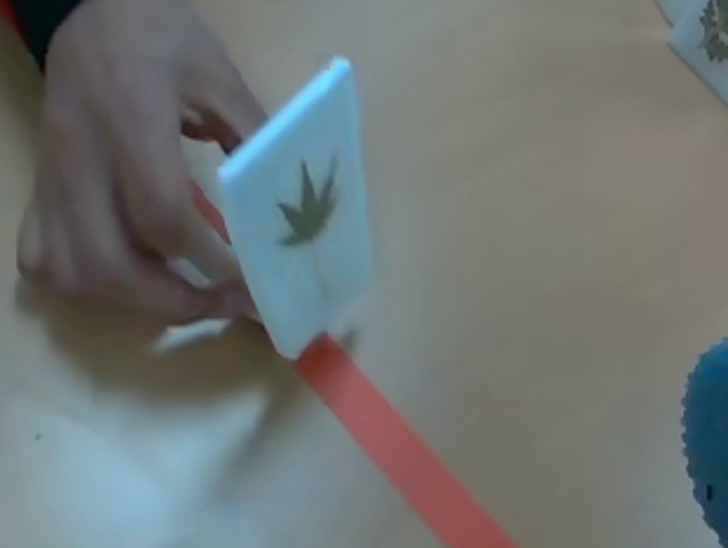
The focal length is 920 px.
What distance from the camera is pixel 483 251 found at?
0.370m

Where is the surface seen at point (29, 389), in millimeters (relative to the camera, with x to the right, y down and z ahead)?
(-110, 38, 291)

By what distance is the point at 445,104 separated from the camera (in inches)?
16.48

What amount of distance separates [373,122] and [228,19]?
3.42 inches

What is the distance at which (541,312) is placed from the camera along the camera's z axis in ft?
1.173

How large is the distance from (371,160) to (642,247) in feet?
0.378

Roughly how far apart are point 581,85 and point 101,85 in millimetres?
238

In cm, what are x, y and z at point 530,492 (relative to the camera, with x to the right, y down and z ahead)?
(5.4, 7.3, 30.9)

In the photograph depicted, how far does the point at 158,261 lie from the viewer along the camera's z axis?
29.4 centimetres

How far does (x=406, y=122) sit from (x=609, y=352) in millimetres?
130

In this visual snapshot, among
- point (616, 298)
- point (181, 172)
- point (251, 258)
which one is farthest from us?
point (616, 298)

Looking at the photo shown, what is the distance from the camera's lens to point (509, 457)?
0.316 meters

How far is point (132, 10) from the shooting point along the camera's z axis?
31.3 centimetres

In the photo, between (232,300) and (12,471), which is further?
(232,300)

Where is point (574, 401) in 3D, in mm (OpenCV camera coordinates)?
(74, 46, 335)

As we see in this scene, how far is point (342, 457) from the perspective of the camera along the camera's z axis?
0.990 feet

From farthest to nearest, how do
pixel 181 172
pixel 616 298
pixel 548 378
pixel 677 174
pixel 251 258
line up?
pixel 677 174
pixel 616 298
pixel 548 378
pixel 181 172
pixel 251 258

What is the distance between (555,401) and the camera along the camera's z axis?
334mm

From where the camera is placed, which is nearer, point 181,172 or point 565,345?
point 181,172

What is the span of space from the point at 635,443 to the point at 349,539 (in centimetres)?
11.1

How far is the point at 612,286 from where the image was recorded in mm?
372

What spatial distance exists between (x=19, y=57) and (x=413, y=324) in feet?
0.666

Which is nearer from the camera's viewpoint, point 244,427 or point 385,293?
point 244,427
